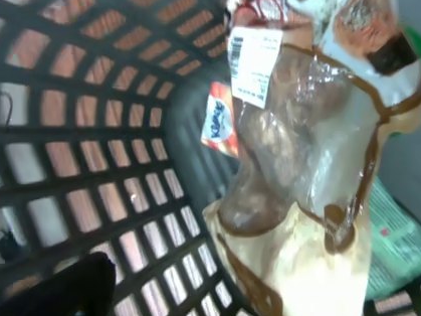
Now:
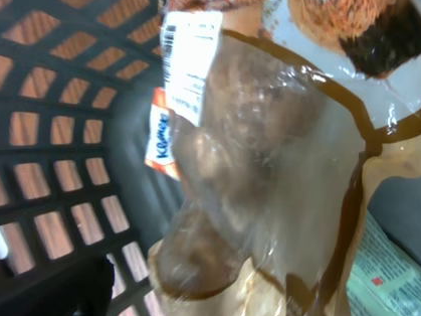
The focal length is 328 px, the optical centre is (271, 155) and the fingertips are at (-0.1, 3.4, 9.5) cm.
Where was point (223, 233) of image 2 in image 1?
[273, 187]
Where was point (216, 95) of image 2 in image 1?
[279, 86]
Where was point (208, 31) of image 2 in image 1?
[271, 43]
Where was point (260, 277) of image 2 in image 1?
[304, 214]
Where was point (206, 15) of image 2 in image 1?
[269, 32]
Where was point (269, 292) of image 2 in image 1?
[310, 224]
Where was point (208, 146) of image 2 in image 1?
[270, 122]
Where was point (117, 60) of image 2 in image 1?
[179, 60]
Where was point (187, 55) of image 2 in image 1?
[253, 59]
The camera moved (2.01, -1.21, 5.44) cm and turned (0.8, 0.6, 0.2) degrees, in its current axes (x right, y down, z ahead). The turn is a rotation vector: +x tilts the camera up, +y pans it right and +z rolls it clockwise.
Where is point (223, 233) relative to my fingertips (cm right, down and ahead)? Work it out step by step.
In image 1: (273, 187)
Lens distortion: small
Corrected for the turn = (273, 187) rotated by (-0.8, -0.6, -0.2) degrees = (270, 192)
Shift in x = 270 - 223 = 47 px
Pixels from centre = 270 - 271 = -1 px
Depth = (focal length * move right - pixels from centre * move ahead) / shift = (328 * 2.01 - (-1) * 5.44) / 47 = (659.28 - (-5.44)) / 47 = 664.72 / 47 = 14.1 cm
Right of the camera = (x - centre x) * depth / focal length = (223 - 271) * 14.1 / 328 = -2.1 cm
Down from the camera = (y - centre y) * depth / focal length = (233 - 155) * 14.1 / 328 = 3.4 cm
From the fingertips = (right, down, depth) - fingertips = (-2.1, 3.4, 14.1) - (-0.1, 3.4, 9.5) = (-2.0, 0.0, 4.6) cm
Between the fingers? no
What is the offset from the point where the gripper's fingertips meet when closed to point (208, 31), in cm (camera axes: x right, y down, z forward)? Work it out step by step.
In image 1: (271, 43)
Lens distortion: small
Corrected for the turn = (271, 43) rotated by (-0.8, -0.6, -0.2) degrees = (267, 48)
Shift in x = 267 - 208 = 59 px
Pixels from centre = 267 - 271 = -4 px
Depth = (focal length * move right - pixels from centre * move ahead) / shift = (328 * 2.01 - (-4) * 5.44) / 59 = (659.28 - (-21.76)) / 59 = 681.04 / 59 = 11.5 cm
Right of the camera = (x - centre x) * depth / focal length = (208 - 271) * 11.5 / 328 = -2.2 cm
Down from the camera = (y - centre y) * depth / focal length = (31 - 155) * 11.5 / 328 = -4.3 cm
From the fingertips = (right, down, depth) - fingertips = (-2.2, -4.3, 11.5) - (-0.1, 3.4, 9.5) = (-2.1, -7.7, 2.0) cm
Between the fingers? no
